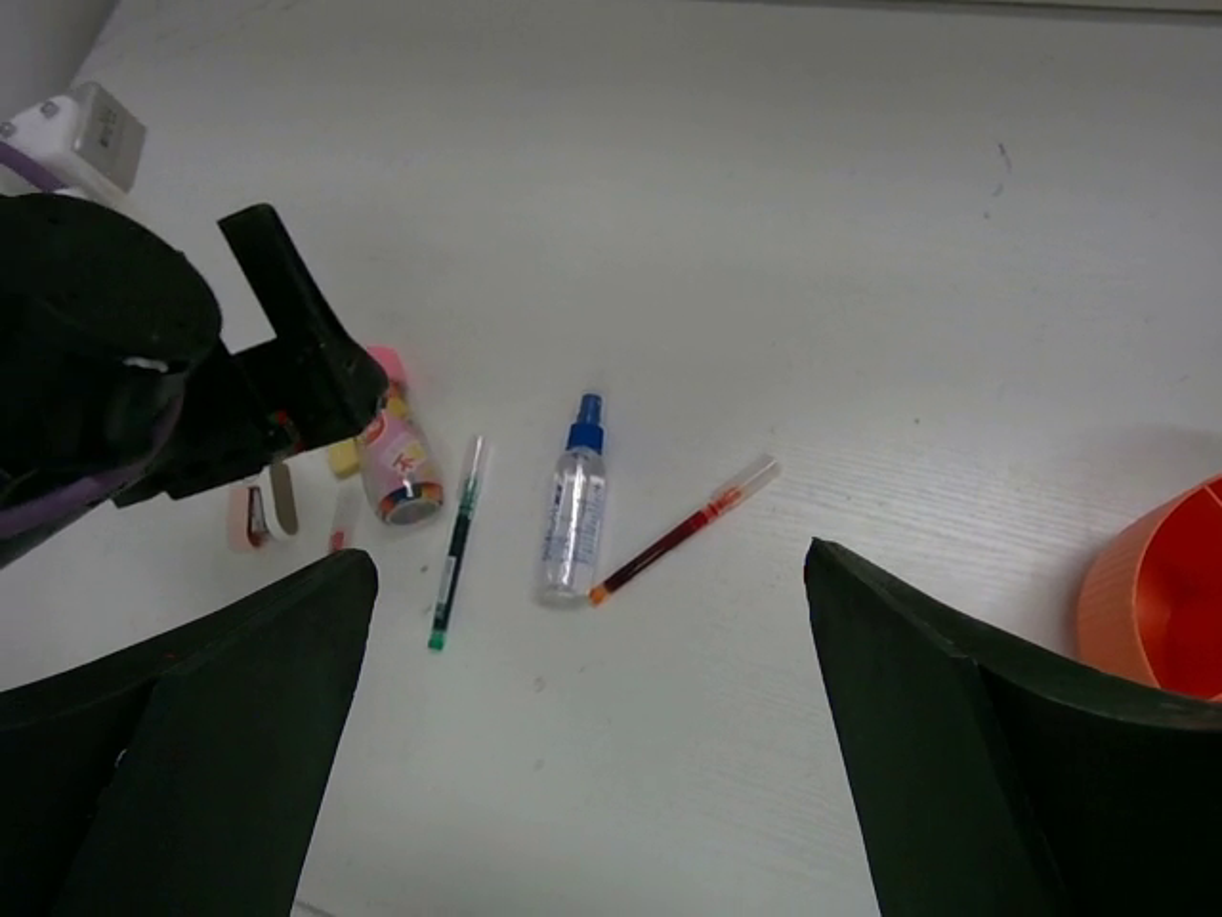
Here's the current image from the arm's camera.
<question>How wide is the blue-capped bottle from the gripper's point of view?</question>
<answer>1.3 inches</answer>
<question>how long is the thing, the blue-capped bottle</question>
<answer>It measures roughly 5.3 inches.</answer>
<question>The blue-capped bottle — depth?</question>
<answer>Roughly 18.4 inches from the viewpoint.</answer>
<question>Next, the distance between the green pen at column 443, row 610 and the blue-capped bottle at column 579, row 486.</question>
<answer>I'd say 4.6 inches.</answer>
